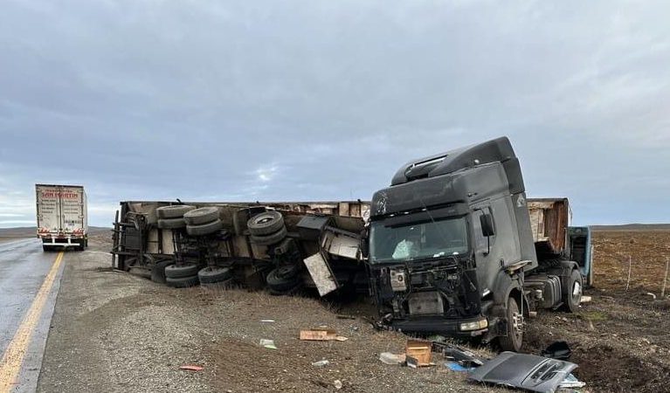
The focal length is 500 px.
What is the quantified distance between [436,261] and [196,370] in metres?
3.94

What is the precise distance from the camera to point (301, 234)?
11453 mm

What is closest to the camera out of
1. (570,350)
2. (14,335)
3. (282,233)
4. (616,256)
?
(14,335)

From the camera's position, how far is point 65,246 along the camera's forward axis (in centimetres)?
2952

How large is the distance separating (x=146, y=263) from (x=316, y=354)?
36.3ft

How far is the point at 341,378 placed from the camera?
5285mm

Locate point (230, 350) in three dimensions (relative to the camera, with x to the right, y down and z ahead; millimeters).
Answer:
(-1260, 1853, 6020)

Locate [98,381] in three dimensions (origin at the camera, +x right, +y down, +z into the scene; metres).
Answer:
(-2.30, 1.79, 4.86)

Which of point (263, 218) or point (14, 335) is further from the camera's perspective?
point (263, 218)

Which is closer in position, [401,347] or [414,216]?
[401,347]

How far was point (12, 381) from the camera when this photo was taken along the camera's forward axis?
16.1 ft

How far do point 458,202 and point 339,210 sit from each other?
5.52m

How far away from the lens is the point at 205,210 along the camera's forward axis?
1291 cm

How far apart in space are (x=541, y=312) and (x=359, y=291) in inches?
170

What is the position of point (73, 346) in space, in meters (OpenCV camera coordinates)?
(-3.25, 1.86, 6.23)

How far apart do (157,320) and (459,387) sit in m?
4.68

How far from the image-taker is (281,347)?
6629 millimetres

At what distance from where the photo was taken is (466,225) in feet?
25.3

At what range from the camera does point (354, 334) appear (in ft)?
25.3

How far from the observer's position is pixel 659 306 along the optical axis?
11.9 meters

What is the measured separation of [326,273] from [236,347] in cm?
471

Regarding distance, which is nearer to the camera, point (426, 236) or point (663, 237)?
point (426, 236)

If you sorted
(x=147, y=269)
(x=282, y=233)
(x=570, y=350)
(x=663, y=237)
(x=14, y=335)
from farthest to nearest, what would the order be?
1. (x=663, y=237)
2. (x=147, y=269)
3. (x=282, y=233)
4. (x=570, y=350)
5. (x=14, y=335)
